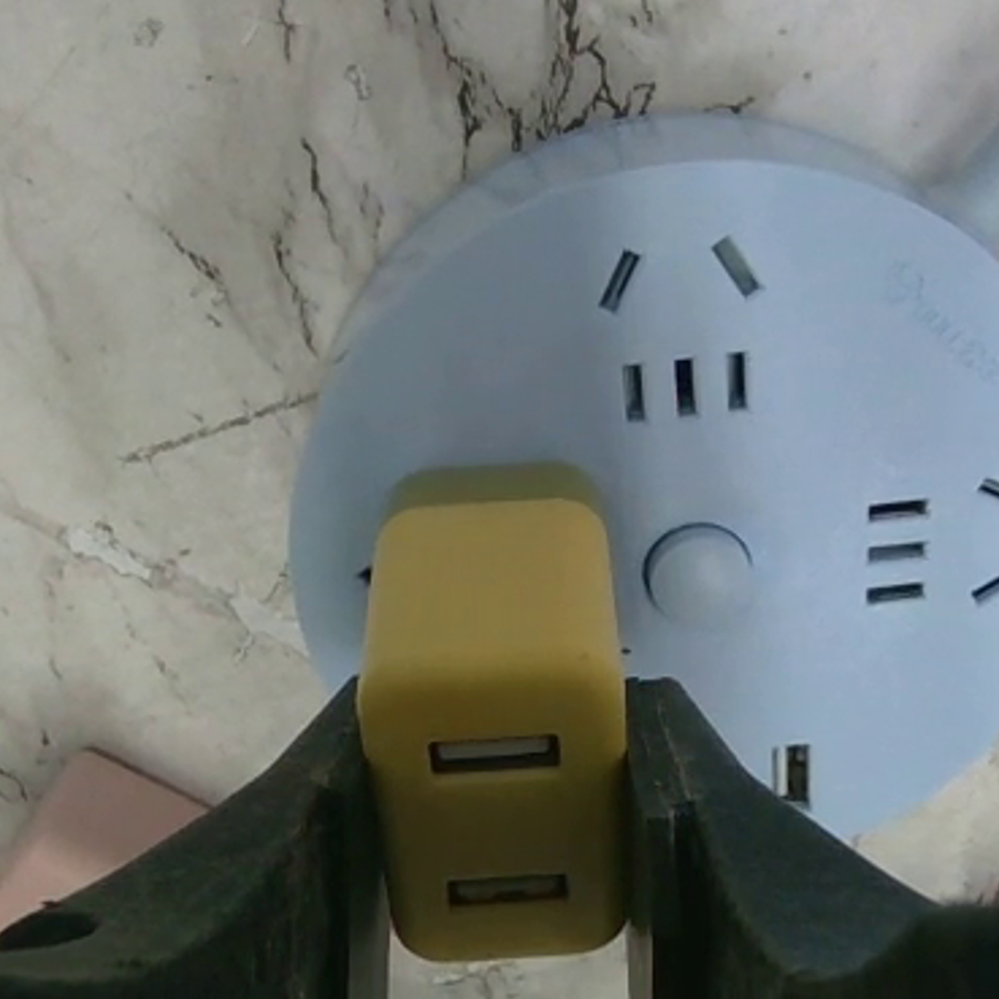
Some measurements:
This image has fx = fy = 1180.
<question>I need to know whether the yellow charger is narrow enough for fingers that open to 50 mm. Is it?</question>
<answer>yes</answer>
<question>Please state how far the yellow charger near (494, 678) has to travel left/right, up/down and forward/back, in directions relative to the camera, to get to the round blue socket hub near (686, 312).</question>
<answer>right by 20 mm, then up by 39 mm, then forward by 22 mm</answer>
